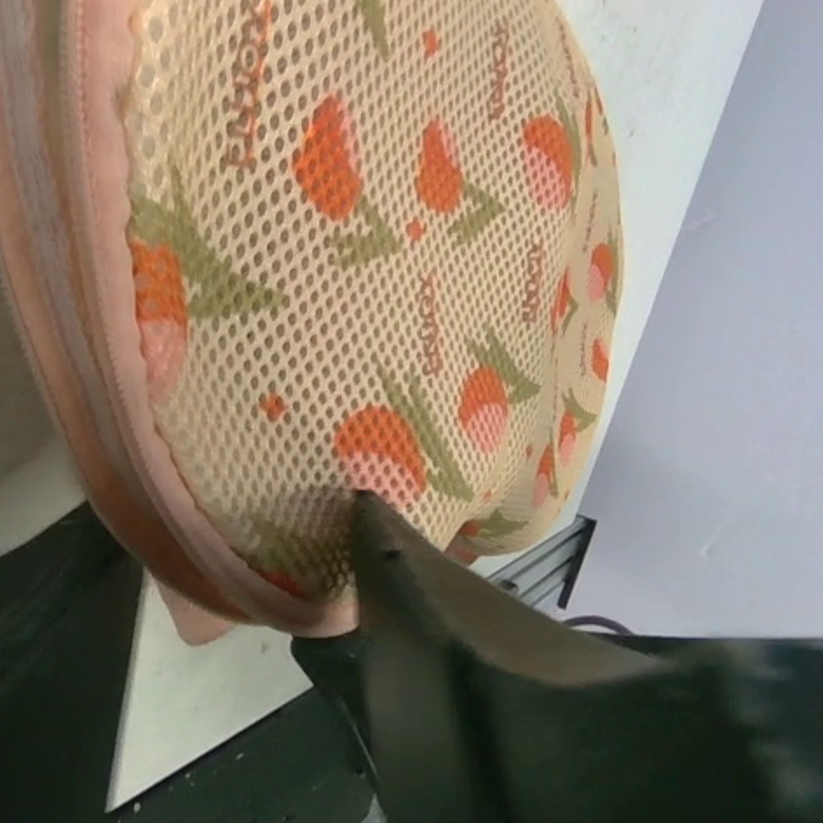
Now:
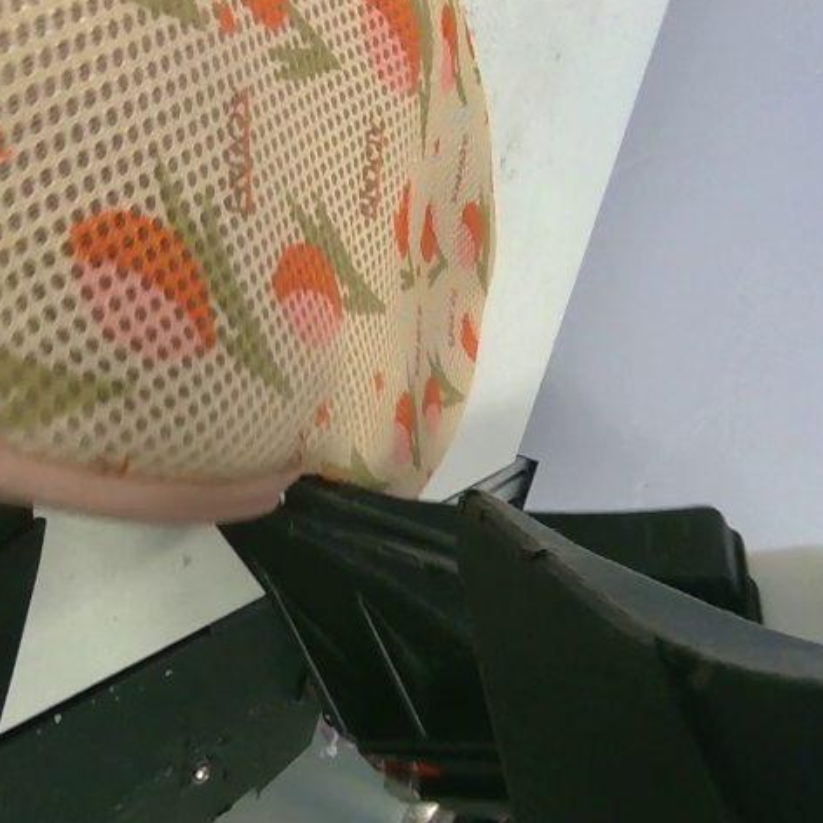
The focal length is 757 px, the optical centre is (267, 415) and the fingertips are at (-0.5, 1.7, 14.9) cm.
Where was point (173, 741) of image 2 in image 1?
[240, 822]
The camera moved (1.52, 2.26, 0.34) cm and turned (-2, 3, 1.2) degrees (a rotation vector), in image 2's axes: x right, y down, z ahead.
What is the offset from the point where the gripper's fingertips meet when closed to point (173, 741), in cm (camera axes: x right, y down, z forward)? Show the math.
In image 1: (240, 822)
Lens distortion: small
Without the rotation = (240, 822) rotated by (2, -3, -1.2) degrees = (209, 791)
Shift in y = 791 − 741 = 50 px
Pixels from centre = 791 − 415 = 376 px
Depth = (focal length × move down − pixels from centre × move ahead) / shift = (757 × 2.26 − 376 × 0.34) / 50 = (1710.82 − 127.84) / 50 = 1582.98 / 50 = 31.7 cm
Right of the camera = (x − centre x) × depth / focal length = (173 − 267) × 31.7 / 757 = -3.9 cm
Down from the camera = (y − centre y) × depth / focal length = (741 − 415) × 31.7 / 757 = 13.7 cm
Offset = (right, down, depth) − fingertips = (-3.9, 13.7, 31.7) − (-0.5, 1.7, 14.9) = (-3.4, 12.0, 16.8) cm
Would the fingertips close on that exact spot? no
